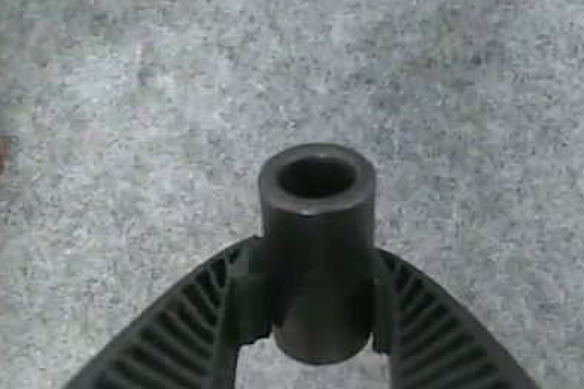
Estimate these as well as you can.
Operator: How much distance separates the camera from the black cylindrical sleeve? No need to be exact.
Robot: Around 4 inches
